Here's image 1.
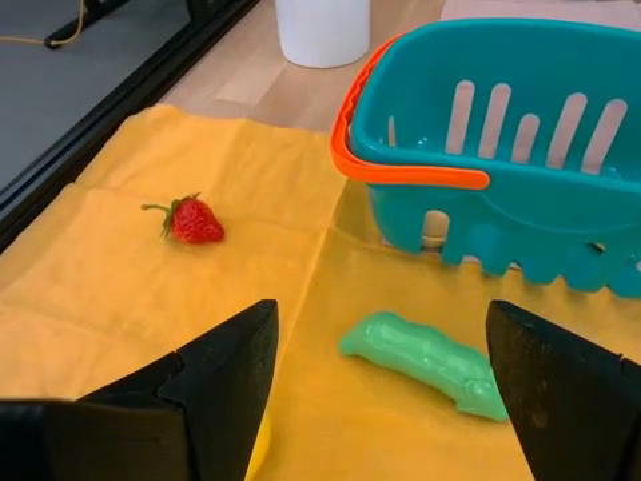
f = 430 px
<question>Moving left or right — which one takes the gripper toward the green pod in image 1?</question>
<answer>right</answer>
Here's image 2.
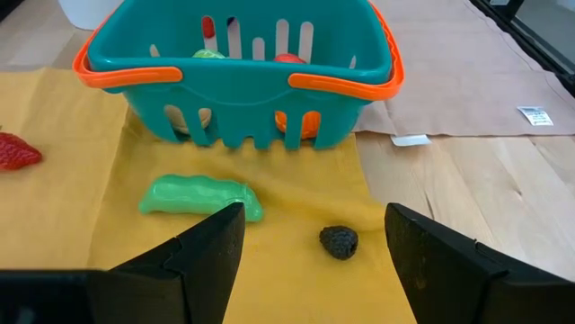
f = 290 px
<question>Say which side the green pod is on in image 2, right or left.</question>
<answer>left</answer>
